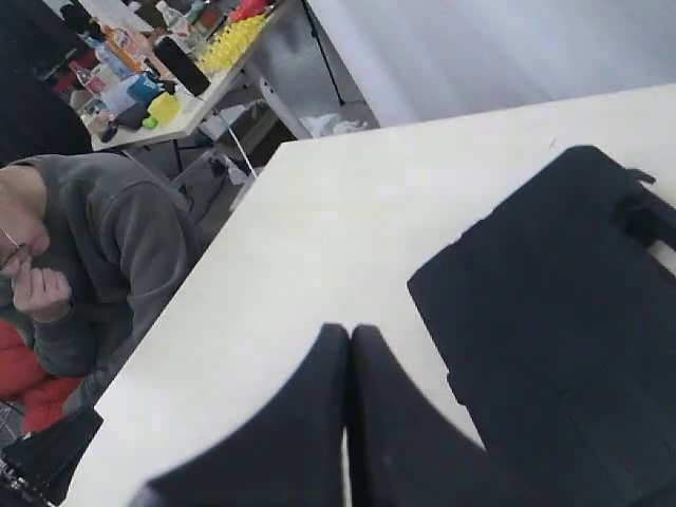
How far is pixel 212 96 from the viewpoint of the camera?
6.048 feet

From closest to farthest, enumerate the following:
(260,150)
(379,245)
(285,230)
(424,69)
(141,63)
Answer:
(379,245), (285,230), (424,69), (141,63), (260,150)

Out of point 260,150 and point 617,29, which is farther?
point 260,150

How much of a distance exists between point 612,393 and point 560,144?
1.031ft

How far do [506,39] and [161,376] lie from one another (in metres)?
0.714

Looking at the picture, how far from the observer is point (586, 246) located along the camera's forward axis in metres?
0.410

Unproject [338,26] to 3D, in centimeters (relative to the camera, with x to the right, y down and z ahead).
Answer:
(0.3, -36.2, 91.8)

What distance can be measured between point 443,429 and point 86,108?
2726 mm

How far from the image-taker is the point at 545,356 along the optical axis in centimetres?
38.1

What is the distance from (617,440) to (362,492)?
12.42 inches

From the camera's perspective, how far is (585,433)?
33.5cm

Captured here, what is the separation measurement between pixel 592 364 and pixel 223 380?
1.469 feet

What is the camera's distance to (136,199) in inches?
34.99

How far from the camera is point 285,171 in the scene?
913 mm

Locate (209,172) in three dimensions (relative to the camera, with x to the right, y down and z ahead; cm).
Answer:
(-78.2, -37.2, 320.3)

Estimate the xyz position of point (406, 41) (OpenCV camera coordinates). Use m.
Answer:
(0.116, -0.322, 0.879)

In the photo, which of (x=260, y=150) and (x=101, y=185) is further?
(x=260, y=150)

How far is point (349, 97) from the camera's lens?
2.492 meters

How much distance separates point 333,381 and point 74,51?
274.0 centimetres

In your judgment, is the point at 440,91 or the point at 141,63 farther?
the point at 141,63

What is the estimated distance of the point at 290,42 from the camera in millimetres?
2377

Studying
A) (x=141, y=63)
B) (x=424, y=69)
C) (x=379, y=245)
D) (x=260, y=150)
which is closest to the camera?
(x=379, y=245)

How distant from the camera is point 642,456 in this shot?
0.307 metres
